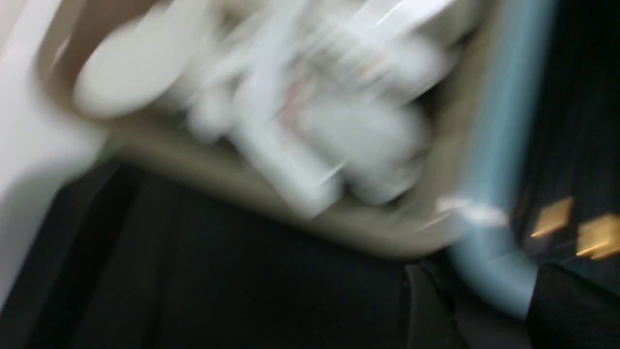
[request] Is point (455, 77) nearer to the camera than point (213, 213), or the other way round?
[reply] point (455, 77)
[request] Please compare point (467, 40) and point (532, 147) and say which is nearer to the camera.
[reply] point (467, 40)
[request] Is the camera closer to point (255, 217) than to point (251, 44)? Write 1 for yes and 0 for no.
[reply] 0
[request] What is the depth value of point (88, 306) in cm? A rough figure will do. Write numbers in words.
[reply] twenty-nine centimetres
